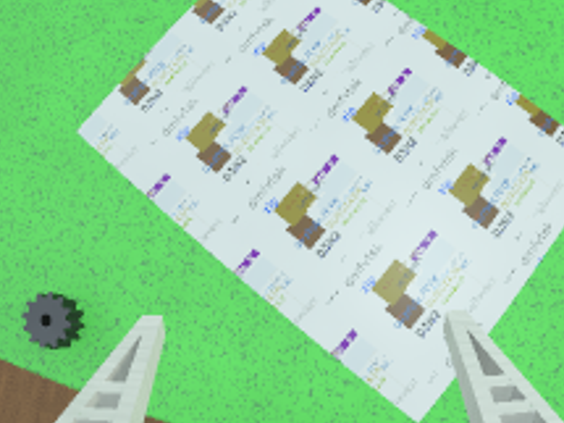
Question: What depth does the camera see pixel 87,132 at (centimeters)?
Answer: Estimated at 41.3 cm.

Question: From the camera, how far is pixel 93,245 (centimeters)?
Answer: It's 39.5 cm away.

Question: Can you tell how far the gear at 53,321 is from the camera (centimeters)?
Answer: Approximately 36.4 cm.

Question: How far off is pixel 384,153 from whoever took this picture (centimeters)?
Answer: Maybe 38.7 cm.

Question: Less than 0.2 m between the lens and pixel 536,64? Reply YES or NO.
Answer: NO

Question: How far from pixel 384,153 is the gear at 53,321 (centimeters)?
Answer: I get 23.4 cm.

